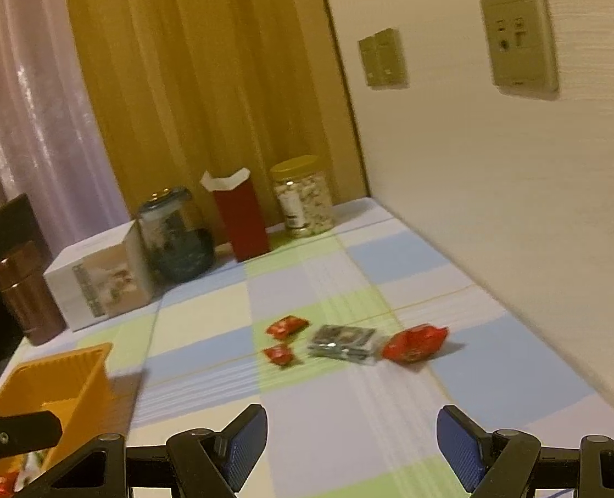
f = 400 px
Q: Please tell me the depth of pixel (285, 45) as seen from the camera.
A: Its depth is about 0.763 metres.
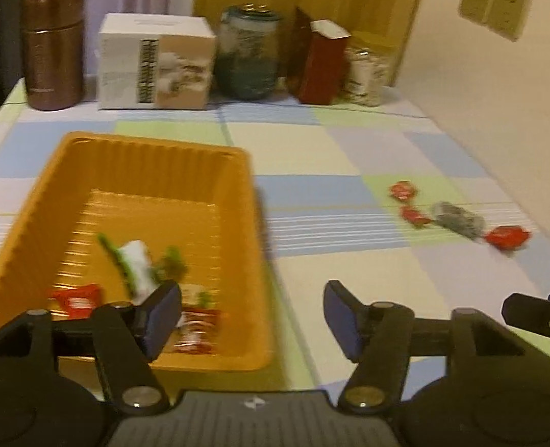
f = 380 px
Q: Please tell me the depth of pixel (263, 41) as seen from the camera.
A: Its depth is about 0.602 metres.
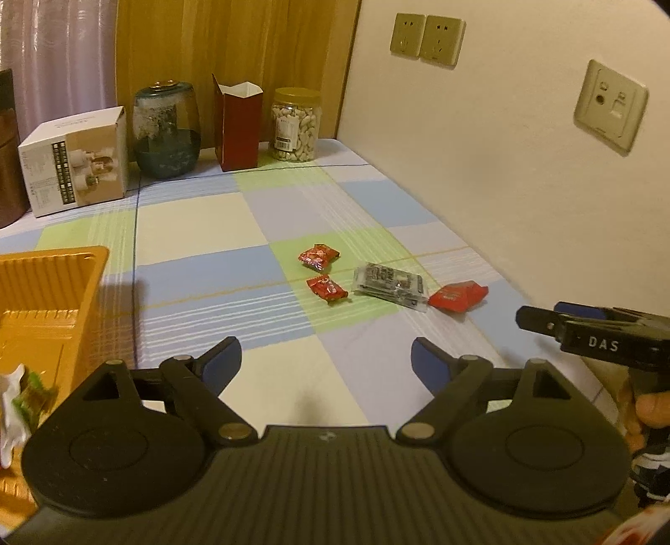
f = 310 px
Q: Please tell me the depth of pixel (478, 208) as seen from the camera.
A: Its depth is about 0.433 metres.
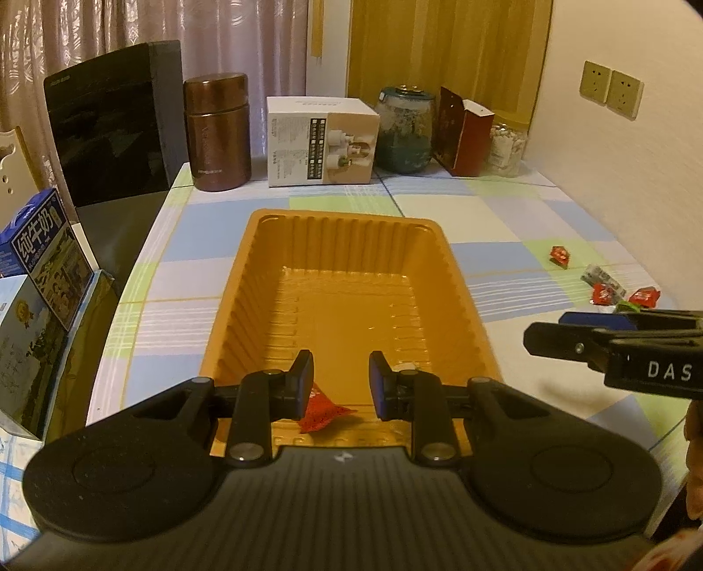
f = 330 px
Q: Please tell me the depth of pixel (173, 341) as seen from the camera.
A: Its depth is about 0.293 metres.
